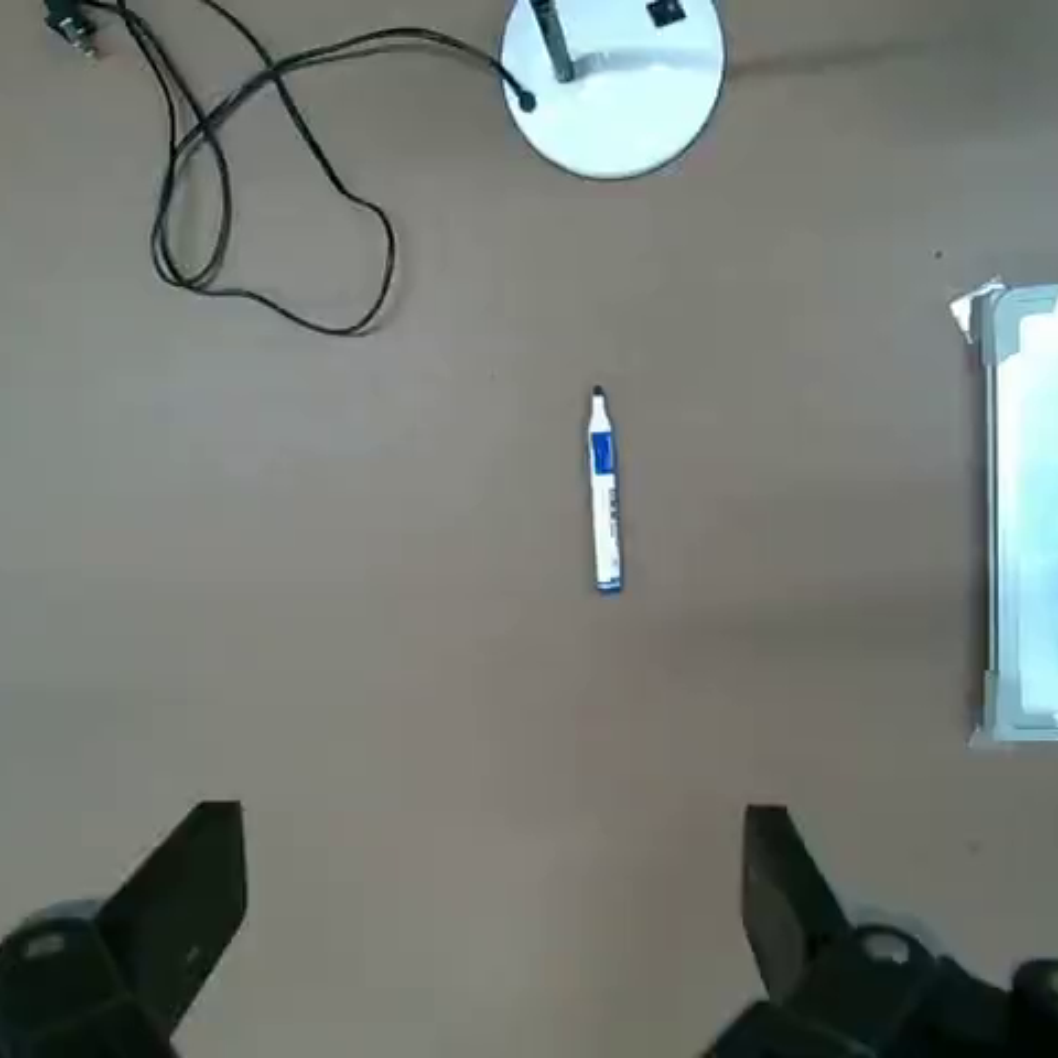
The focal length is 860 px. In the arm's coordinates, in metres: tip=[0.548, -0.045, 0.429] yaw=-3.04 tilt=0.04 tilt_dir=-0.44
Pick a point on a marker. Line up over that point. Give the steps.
Marker: at (607, 490)
Going straight down, the gripper lands at: (565, 550)
Gap right in the image ≈ 0.027 m
Gap up in the image ≈ 0.040 m
Image right, in the arm's axes = (cos(yaw), sin(yaw)) = (cos(-3.04), sin(-3.04)) = (-0.995, -0.101)
Image up, in the arm's axes = (-sin(yaw), cos(yaw)) = (0.101, -0.995)
Move = gap right · image right + gap up · image up = 0.027 · (-0.995, -0.101) + 0.040 · (0.101, -0.995) = (-0.023, -0.043) m
Target = tip + move = (0.548, -0.045) + (-0.023, -0.043) = (0.525, -0.088) m
Distance to move = √((-0.023)² + (-0.043)²) = 0.049 m
Lined up to begin with (within 0.02 m)? 0.049 ≥ 0.02, so no
